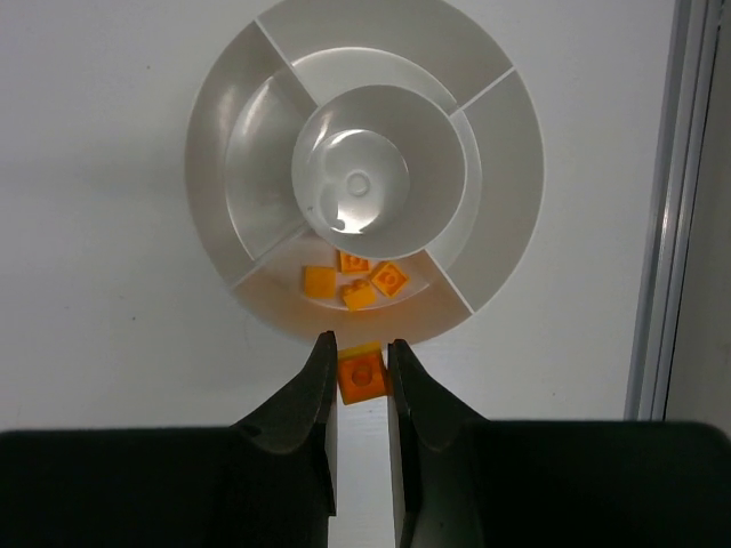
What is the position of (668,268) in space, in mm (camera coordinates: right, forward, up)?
(215, 325, 8)

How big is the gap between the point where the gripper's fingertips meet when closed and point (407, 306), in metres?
0.09

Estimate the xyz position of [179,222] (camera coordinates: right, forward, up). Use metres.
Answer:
(-0.114, 0.263, 0.034)

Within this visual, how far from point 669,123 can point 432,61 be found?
0.19m

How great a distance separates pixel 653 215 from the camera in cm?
31.0

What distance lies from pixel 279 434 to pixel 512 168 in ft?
0.55

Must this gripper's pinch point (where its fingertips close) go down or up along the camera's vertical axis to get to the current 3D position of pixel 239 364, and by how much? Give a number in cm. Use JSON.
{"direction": "down", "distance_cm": 3.2}

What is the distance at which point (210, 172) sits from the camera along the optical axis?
0.21 metres

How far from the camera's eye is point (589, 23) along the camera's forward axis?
0.905 feet

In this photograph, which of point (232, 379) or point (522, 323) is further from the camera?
point (522, 323)

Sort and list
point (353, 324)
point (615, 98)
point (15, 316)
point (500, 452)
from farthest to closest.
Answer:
point (615, 98)
point (15, 316)
point (353, 324)
point (500, 452)

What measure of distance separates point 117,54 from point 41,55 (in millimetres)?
38

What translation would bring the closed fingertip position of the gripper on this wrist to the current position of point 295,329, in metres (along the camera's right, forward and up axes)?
(-0.031, 0.046, 0.000)

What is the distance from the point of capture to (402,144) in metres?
0.22

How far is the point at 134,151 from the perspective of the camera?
0.829 feet

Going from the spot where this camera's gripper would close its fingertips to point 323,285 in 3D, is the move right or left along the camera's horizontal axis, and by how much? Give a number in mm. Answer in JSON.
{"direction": "left", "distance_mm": 24}

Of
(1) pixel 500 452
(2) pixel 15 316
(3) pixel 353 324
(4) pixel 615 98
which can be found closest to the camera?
(1) pixel 500 452

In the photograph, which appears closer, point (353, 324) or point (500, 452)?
point (500, 452)

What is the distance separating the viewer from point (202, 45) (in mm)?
248

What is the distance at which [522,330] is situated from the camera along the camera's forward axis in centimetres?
30.4

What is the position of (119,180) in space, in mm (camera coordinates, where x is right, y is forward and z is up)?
(-145, 254, 56)

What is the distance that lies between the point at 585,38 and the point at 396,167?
0.15 metres

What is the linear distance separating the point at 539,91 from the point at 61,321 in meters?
0.32

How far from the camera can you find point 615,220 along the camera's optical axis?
30.1 centimetres

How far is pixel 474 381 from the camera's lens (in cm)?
30.6

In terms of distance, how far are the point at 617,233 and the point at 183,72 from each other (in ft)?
0.95

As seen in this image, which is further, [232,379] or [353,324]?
[232,379]
